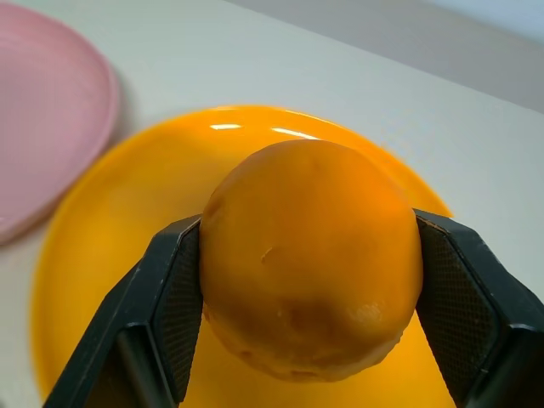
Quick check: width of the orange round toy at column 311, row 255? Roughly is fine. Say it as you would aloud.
Five centimetres.
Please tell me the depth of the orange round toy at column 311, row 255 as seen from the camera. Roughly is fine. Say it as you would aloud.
Seven centimetres.
